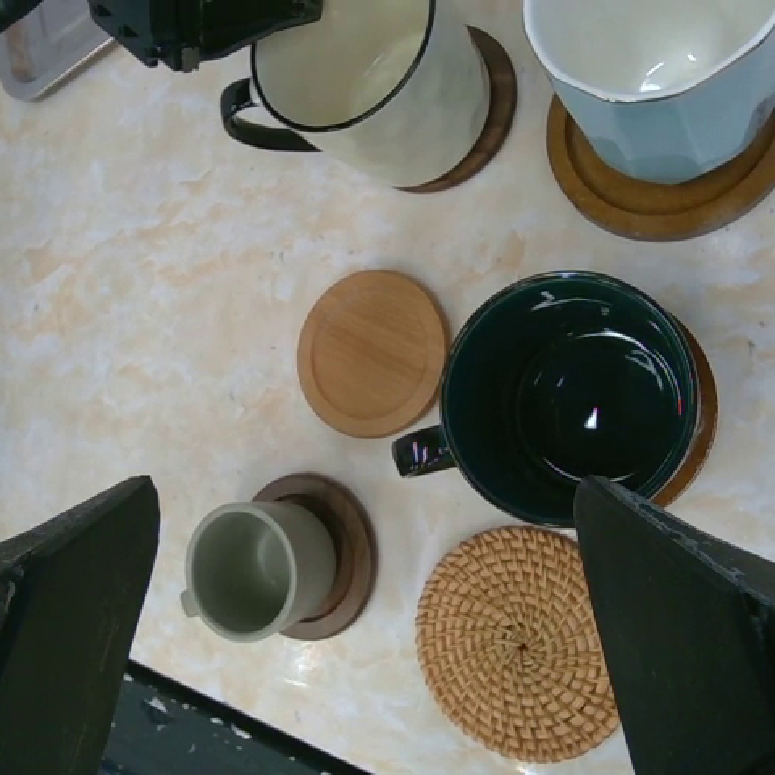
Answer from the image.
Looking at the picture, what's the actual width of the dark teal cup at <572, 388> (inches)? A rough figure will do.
3 inches
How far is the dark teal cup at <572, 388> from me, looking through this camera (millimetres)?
322 millimetres
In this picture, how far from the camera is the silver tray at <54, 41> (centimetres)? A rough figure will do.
51 centimetres
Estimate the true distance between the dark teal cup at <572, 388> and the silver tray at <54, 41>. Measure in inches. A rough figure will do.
18 inches
